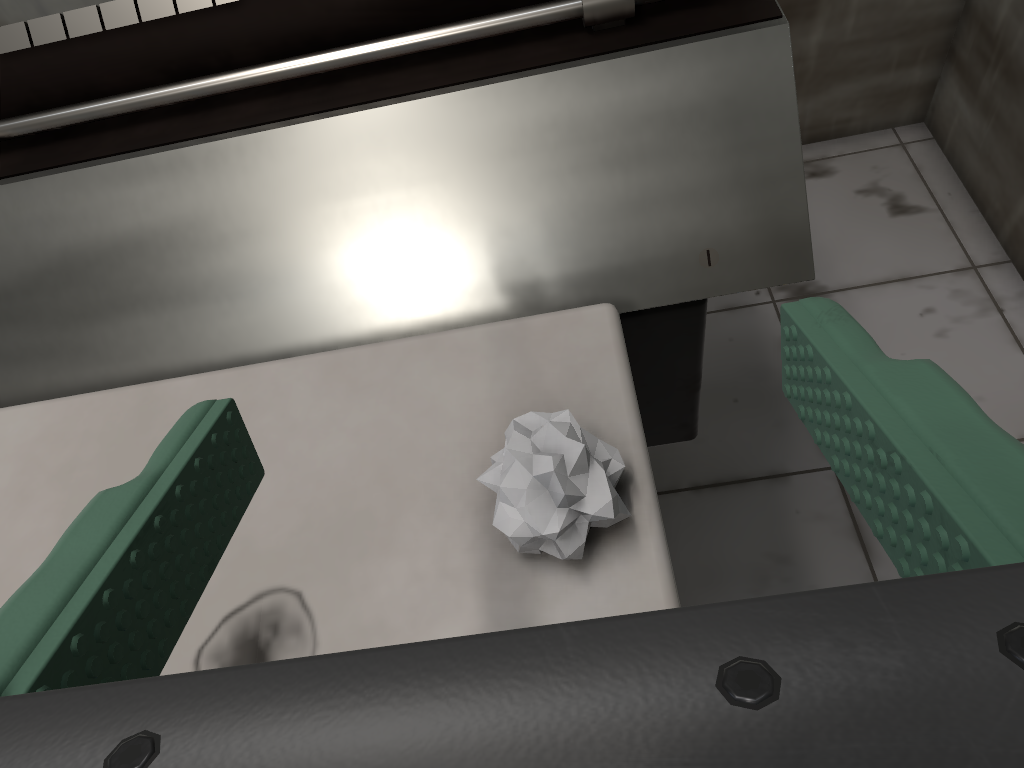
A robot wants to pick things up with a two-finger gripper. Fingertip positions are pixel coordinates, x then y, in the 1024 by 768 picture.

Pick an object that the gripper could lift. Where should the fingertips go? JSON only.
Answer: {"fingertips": [[462, 521], [655, 465]]}

